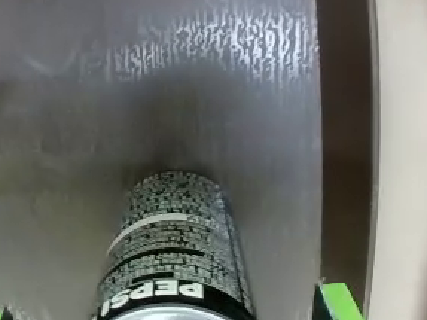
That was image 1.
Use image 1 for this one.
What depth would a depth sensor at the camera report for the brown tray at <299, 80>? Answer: 0.233 m
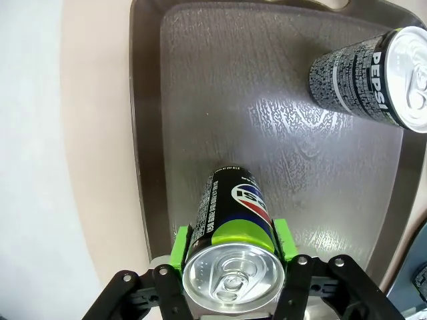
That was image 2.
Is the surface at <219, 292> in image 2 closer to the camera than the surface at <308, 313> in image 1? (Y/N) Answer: Y
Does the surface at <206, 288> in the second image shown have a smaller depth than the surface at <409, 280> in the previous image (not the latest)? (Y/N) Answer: Y
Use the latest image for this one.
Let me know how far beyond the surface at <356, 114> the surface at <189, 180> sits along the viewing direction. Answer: 0.091 m
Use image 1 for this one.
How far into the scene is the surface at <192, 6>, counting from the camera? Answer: 0.221 m
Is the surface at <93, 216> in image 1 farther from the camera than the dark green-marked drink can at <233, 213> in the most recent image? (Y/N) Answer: Y
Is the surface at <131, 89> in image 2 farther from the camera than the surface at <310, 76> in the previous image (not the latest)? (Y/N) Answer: N
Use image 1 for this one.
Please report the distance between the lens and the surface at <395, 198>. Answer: 0.254 m
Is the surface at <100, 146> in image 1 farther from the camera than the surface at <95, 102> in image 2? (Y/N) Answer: Y
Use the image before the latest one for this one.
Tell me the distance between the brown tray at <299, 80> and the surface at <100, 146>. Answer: 0.093 m
